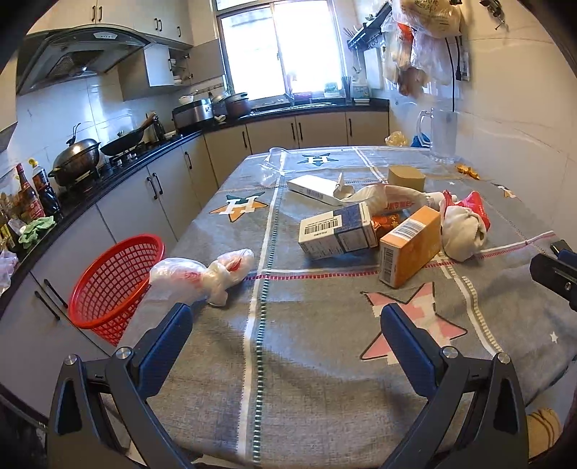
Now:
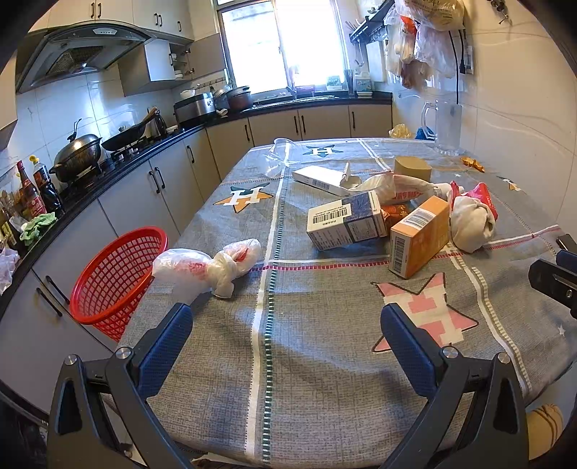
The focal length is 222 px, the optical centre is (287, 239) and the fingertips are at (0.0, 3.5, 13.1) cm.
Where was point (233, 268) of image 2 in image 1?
[227, 277]
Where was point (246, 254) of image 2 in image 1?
[239, 263]
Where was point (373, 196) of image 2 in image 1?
[364, 207]
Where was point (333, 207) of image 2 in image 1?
[324, 219]
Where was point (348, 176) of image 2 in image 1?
[341, 186]
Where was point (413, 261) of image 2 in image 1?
[402, 271]
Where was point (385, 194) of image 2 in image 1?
[376, 205]
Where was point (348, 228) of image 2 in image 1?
[338, 239]
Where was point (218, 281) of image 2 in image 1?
[212, 290]
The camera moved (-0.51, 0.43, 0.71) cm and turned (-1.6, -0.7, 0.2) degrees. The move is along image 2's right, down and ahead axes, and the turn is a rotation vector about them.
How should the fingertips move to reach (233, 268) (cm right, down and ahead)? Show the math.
Match in image 1: (227, 277)
Lens distortion: small
Without the rotation = (227, 277) rotated by (1.6, 0.7, -0.2) degrees = (230, 271)
Parallax in x = 230 - 233 = -3 px, too small to triangulate
Estimated depth ≈ 19.3 cm
Right of the camera = (x - centre x) · depth / focal length = (233 - 287) · 19.3 / 222 = -4.7 cm
Down from the camera = (y - centre y) · depth / focal length = (268 - 239) · 19.3 / 222 = 2.5 cm
Offset = (right, down, depth) - fingertips = (-4.7, 2.5, 19.3) - (0.0, 3.5, 13.1) = (-4.7, -1.0, 6.2) cm
Would the fingertips close on that exact spot? no
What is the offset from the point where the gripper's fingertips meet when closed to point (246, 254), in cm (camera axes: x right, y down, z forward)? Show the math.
Match in image 1: (239, 263)
Lens distortion: small
Without the rotation = (239, 263) rotated by (1.6, 0.7, -0.2) degrees = (242, 257)
Parallax in x = 242 - 246 = -4 px, too small to triangulate
Estimated depth ≈ 20.8 cm
Right of the camera = (x - centre x) · depth / focal length = (246 - 287) · 20.8 / 222 = -3.8 cm
Down from the camera = (y - centre y) · depth / focal length = (254 - 239) · 20.8 / 222 = 1.4 cm
Offset = (right, down, depth) - fingertips = (-3.8, 1.4, 20.8) - (0.0, 3.5, 13.1) = (-3.8, -2.1, 7.7) cm
Would the fingertips close on that exact spot? no
